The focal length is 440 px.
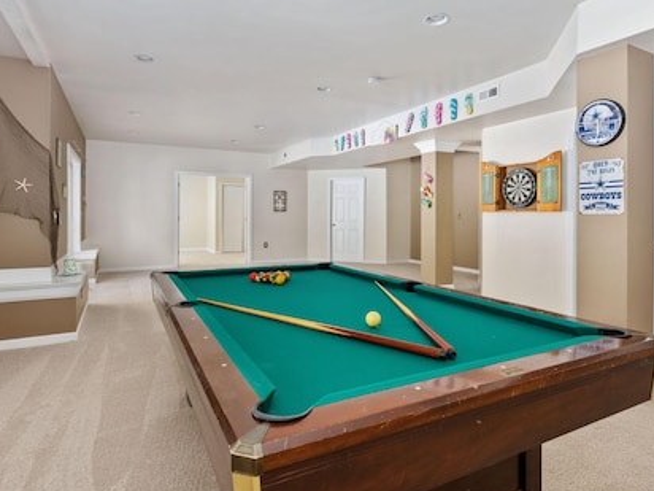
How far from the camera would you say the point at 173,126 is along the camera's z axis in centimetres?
615

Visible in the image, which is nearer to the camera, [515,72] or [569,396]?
[569,396]

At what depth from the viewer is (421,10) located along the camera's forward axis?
247 centimetres

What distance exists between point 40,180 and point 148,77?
4.05ft

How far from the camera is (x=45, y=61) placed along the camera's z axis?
350 centimetres

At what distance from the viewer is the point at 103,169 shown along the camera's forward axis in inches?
298

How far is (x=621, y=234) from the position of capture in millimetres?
2383

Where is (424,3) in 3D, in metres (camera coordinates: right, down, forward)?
(0.56, -1.39, 2.39)

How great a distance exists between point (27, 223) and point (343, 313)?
10.3ft

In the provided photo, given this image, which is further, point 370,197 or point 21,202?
point 370,197

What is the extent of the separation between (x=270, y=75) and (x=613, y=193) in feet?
9.21

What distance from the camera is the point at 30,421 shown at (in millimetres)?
2432

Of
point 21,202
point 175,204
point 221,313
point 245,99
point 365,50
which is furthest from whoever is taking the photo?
point 175,204

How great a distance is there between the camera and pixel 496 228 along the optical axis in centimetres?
459

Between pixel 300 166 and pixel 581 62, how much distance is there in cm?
626

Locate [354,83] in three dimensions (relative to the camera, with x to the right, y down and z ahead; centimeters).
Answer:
(26, -151, 395)

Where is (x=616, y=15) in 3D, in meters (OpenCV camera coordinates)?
(1.54, -1.23, 2.15)

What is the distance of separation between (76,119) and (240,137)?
86.0 inches

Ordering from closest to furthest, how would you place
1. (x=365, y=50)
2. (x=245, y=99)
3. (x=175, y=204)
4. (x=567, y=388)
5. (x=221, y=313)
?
(x=567, y=388), (x=221, y=313), (x=365, y=50), (x=245, y=99), (x=175, y=204)

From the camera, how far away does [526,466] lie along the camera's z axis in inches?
59.1

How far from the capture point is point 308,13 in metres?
2.56

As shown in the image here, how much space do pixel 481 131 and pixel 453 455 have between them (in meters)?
4.34

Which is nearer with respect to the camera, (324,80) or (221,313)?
(221,313)
